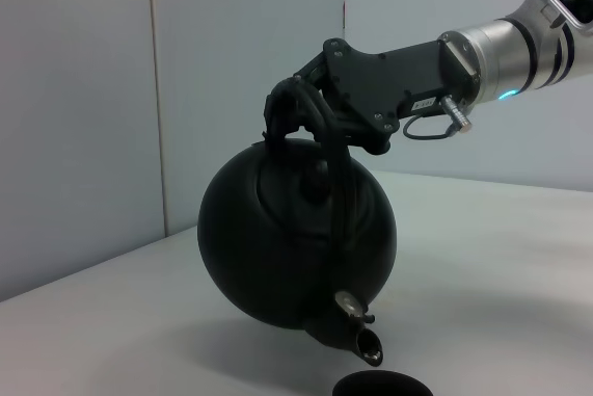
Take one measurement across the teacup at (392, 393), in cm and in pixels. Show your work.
Real size ≈ 5.1 cm
Edge pixels: (332, 393), (432, 393)
Size in the image = 432 - 332 = 100 px
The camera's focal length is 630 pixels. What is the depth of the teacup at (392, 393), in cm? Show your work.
Distance from the camera = focal length · real size / size in the image = 630 · 5.1 / 100 = 32.1 cm
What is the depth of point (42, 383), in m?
0.41
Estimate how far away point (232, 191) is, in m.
0.38
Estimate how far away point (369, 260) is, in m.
0.36
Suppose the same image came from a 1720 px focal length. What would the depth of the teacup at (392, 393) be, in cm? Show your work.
Distance from the camera = focal length · real size / size in the image = 1720 · 5.1 / 100 = 87.7 cm
